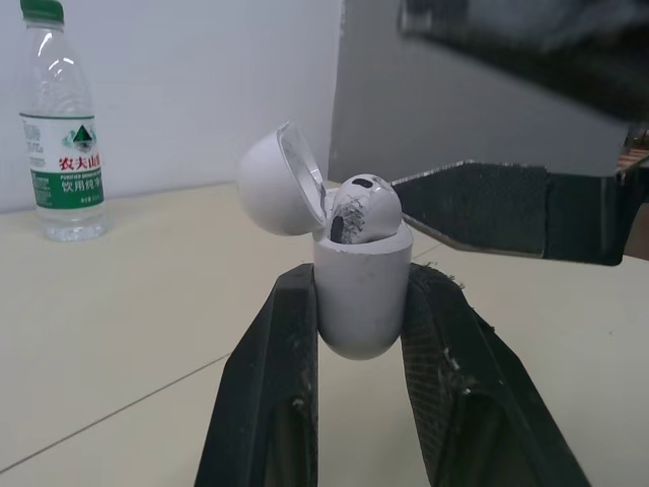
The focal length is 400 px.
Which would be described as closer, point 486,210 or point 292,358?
point 292,358

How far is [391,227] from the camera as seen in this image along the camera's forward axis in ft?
0.26

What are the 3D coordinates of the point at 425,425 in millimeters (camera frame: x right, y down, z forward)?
(18, 33, 71)

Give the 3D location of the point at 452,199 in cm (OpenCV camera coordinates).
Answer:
(3.2, -1.1, 10.2)

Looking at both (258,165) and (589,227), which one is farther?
(589,227)

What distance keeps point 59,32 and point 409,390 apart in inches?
17.55

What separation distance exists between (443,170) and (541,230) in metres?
0.03

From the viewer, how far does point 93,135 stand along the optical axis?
39.8 centimetres

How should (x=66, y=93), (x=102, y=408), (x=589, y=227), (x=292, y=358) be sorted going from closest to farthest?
(x=292, y=358)
(x=589, y=227)
(x=102, y=408)
(x=66, y=93)

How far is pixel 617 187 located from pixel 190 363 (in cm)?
22.0

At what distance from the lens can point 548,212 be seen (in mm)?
103

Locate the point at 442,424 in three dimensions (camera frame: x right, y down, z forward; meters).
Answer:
(0.019, 0.029, 0.064)

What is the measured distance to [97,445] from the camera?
0.17 metres

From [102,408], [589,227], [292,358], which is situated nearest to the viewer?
[292,358]

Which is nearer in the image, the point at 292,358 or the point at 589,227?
the point at 292,358

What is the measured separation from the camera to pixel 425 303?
74 mm

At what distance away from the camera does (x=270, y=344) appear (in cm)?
6.6

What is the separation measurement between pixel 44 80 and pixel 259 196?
394 mm

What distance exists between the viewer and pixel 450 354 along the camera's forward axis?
0.209 ft

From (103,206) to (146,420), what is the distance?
30.3 centimetres

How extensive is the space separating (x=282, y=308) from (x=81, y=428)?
16.9 cm

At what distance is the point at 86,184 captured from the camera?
0.39 meters

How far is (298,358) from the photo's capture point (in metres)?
0.06
